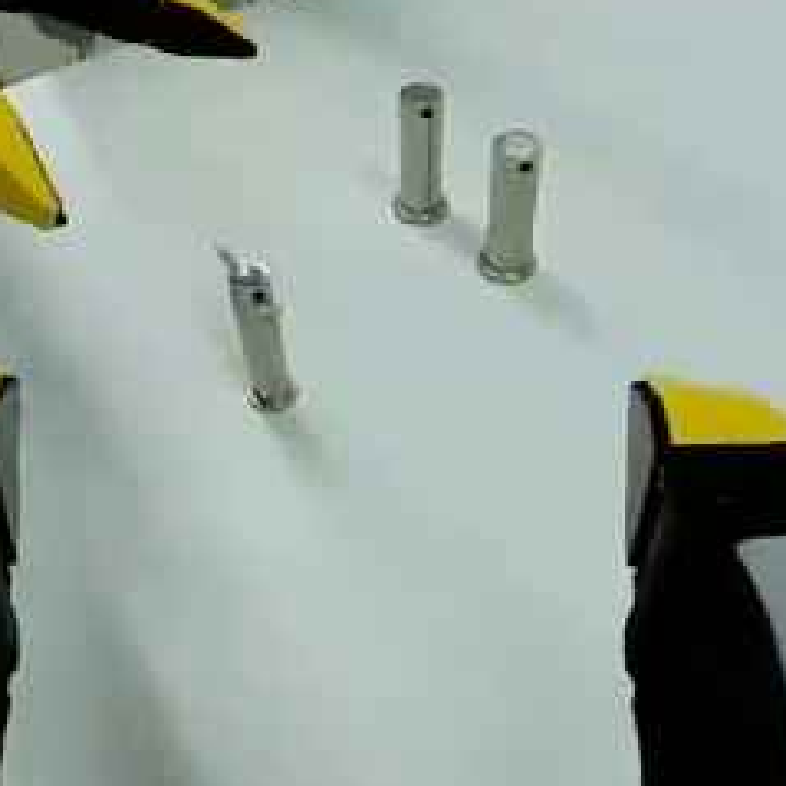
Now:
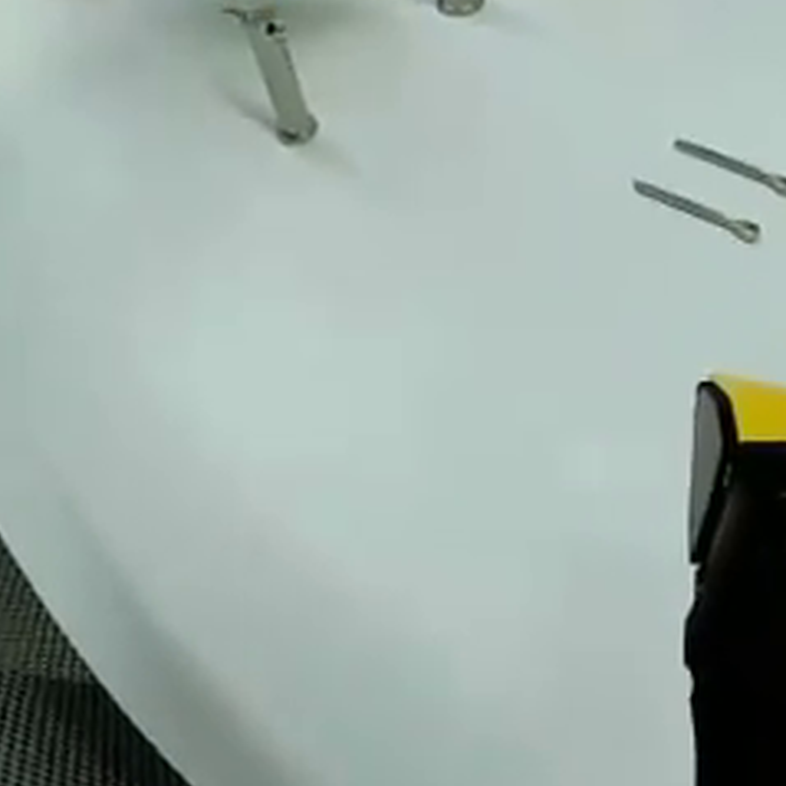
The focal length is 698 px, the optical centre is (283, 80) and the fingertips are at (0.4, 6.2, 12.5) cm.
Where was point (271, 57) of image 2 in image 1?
[254, 325]
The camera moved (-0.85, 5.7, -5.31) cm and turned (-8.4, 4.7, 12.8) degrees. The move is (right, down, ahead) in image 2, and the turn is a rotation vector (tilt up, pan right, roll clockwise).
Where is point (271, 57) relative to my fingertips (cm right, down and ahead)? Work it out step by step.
Match in image 1: (254, 325)
Lens distortion: small
Corrected for the turn = (254, 325) rotated by (8.4, -4.7, -12.8) degrees = (241, 223)
Disparity in y = 223 - 57 = 166 px
Pixels from centre = 223 - 80 = 143 px
Depth = (focal length * move down - pixels from centre * move ahead) / disparity = (698 * 5.7 - 143 * (-5.31)) / 166 = (3978.6 - (-759.33)) / 166 = 4737.93 / 166 = 28.5 cm
Right of the camera = (x - centre x) * depth / focal length = (271 - 283) * 28.5 / 698 = -0.5 cm
Down from the camera = (y - centre y) * depth / focal length = (57 - 80) * 28.5 / 698 = -0.9 cm
Offset = (right, down, depth) - fingertips = (-0.5, -0.9, 28.5) - (0.4, 6.2, 12.5) = (-0.9, -7.1, 16.0) cm
Would the fingertips close on that exact spot? no
